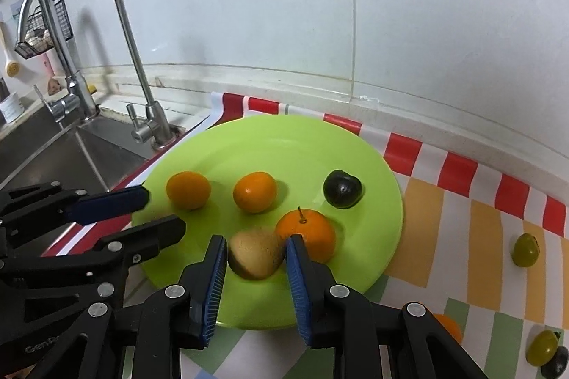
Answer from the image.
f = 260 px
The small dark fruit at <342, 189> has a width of 3.0 cm.
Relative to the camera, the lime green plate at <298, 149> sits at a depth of 25.2 cm.
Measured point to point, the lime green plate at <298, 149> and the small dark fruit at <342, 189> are 7.9 cm apart.
